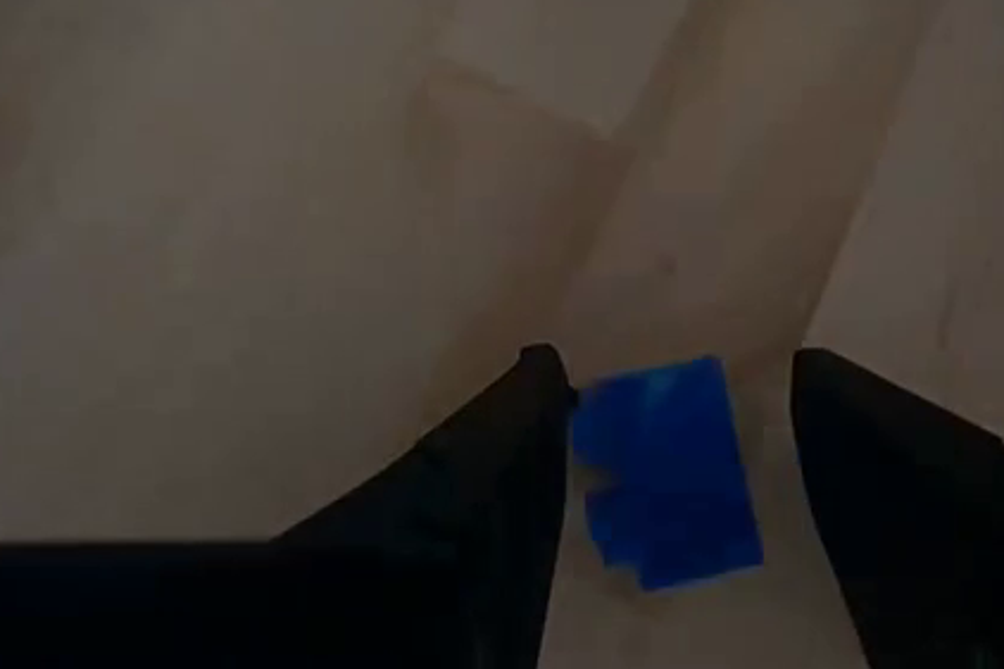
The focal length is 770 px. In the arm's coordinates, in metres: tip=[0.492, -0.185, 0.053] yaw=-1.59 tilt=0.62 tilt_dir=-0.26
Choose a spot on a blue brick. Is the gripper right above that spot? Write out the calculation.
Blue brick: at (667, 472)
Spot straight below the gripper: (669, 391)
Gap right in the image ≈ -0.001 m
Gap up in the image ≈ -0.013 m
Image right, in the arm's axes = (cos(yaw), sin(yaw)) = (cos(-1.59), sin(-1.59)) = (-0.019, -1.000)
Image up, in the arm's axes = (-sin(yaw), cos(yaw)) = (1.000, -0.019)
Move = gap right × image right + gap up × image up = -0.001 × (-0.019, -1.000) + (-0.013) × (1.000, -0.019) = (-0.013, 0.001) m
New position = tip + move = (0.492, -0.185) + (-0.013, 0.001) = (0.479, -0.184) m
Length of the move = √((-0.013)² + 0.001²) = 0.013 m
Lined up (within 0.02 m)? 0.013 < 0.02, so yes
